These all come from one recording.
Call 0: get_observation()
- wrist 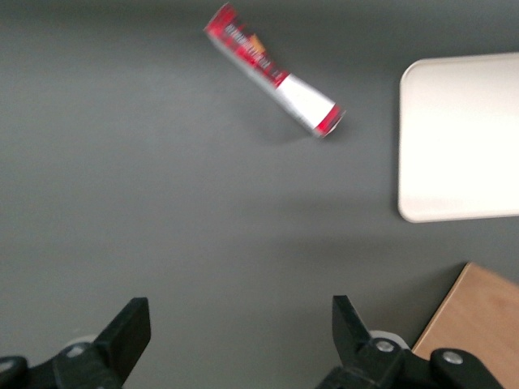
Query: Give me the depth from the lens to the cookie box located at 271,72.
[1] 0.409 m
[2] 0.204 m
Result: [1]
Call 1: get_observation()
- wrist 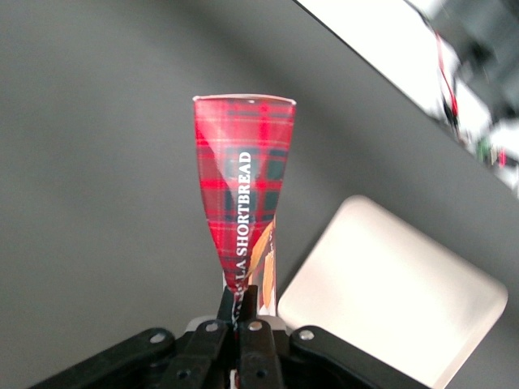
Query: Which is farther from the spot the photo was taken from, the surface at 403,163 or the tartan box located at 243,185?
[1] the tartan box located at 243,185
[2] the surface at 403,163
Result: [2]
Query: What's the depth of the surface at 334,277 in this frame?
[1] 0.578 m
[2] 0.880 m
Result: [1]
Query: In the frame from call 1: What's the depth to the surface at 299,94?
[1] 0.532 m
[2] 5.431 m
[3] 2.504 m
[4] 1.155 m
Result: [1]
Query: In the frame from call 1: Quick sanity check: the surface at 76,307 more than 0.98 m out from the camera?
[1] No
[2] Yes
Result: [1]
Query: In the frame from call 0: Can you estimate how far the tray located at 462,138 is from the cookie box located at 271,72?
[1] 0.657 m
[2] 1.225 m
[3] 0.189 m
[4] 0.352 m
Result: [4]
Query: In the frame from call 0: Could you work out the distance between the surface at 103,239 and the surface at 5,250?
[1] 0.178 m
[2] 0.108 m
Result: [1]
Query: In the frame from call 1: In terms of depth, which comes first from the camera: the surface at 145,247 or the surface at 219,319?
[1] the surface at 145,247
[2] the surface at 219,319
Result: [2]
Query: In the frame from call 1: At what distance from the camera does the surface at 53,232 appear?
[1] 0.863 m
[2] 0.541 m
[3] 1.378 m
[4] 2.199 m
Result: [2]
